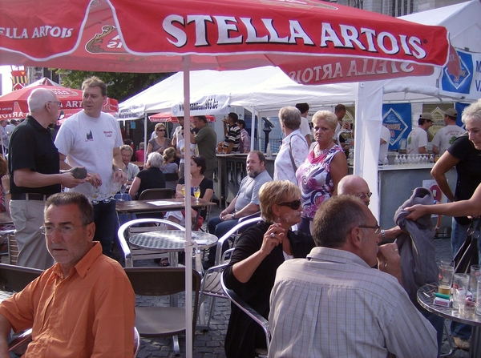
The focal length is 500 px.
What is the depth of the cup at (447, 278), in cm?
231.4
